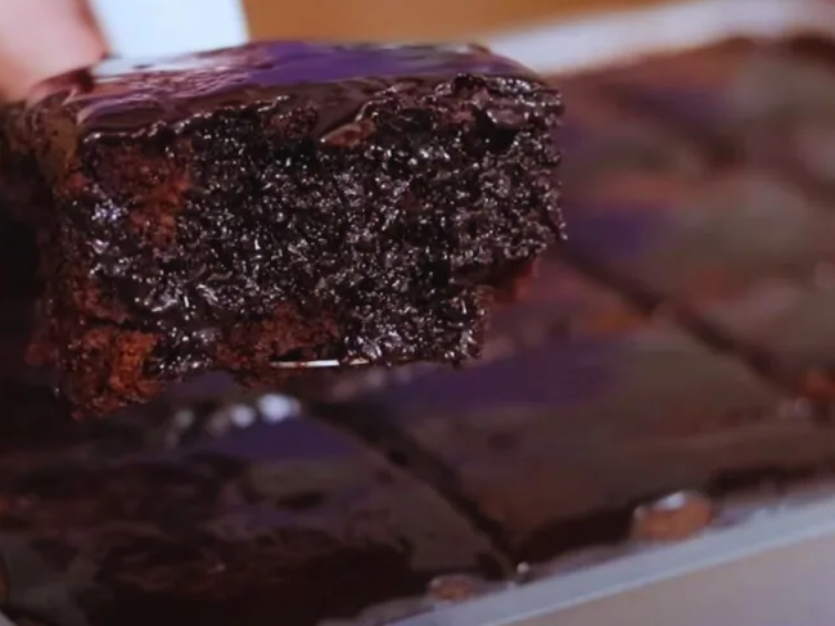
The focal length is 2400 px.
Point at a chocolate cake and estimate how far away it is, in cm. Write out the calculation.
Location: (279, 208)
Edges: (40, 239), (553, 170)
Span in the image = sqrt((553 - 40)^2 + (239 - 170)^2) = 518 px
Actual span ≈ 6.8 cm
Depth = focal length * actual span / span in the image = 2400 * 6.8 / 518 = 31.5 cm
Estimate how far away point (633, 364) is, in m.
0.403
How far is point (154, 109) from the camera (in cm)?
30.6
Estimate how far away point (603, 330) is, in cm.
41.5
